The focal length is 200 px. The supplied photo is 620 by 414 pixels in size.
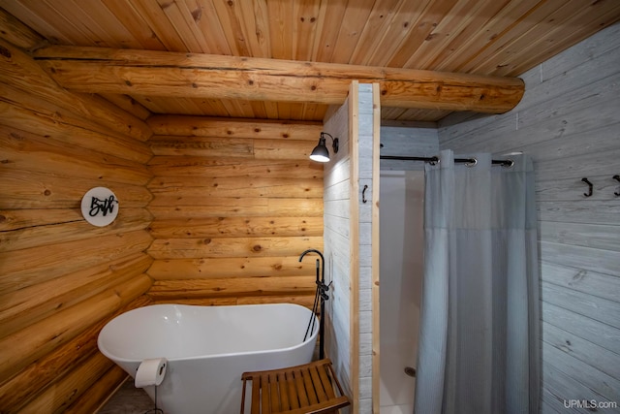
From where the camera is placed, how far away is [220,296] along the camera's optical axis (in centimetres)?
216

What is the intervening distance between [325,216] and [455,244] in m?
1.14

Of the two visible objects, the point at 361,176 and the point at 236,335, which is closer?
the point at 361,176

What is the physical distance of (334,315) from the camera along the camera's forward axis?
5.01 ft

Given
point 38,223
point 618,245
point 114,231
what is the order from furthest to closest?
point 114,231, point 38,223, point 618,245

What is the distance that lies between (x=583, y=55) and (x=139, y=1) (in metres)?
2.23

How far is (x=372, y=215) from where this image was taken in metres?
1.11

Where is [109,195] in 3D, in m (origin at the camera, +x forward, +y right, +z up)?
(1.62, -1.62, 0.09)

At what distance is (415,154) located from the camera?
2.04 m

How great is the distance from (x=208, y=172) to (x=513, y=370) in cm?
285

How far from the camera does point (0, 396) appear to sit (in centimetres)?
96

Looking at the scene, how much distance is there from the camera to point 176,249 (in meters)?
2.09

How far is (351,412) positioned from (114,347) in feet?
5.57

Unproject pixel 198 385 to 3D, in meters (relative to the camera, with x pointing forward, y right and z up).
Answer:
(1.31, -0.74, -1.17)

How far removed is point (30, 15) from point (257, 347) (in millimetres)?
2587

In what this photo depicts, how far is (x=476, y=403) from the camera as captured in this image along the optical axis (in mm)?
1261

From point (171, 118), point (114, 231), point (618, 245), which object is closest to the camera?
point (618, 245)

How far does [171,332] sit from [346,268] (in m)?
1.76

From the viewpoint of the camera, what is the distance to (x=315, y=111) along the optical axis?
6.28ft

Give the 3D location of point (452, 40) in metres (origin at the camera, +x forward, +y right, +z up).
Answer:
(1.08, 0.77, 0.90)

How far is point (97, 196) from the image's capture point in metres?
1.51

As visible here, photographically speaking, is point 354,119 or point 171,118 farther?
point 171,118

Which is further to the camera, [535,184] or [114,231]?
[114,231]
